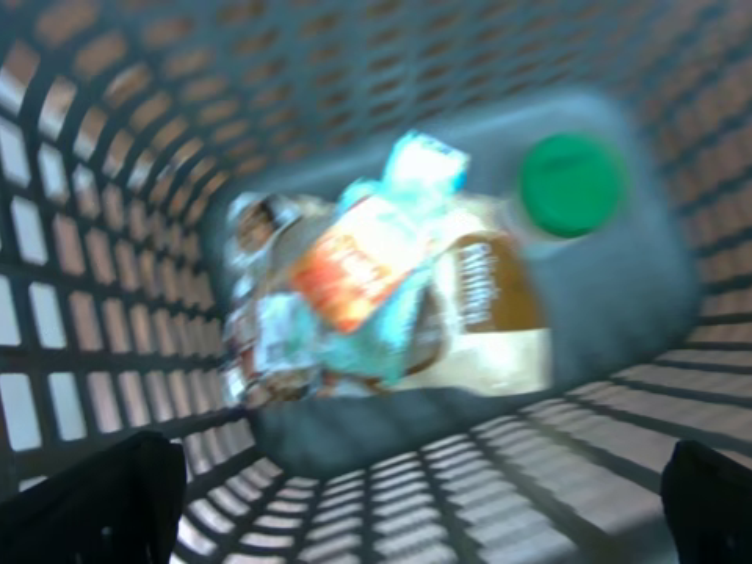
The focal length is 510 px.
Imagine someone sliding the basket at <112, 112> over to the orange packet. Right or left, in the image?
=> right
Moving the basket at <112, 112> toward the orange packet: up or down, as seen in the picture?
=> down
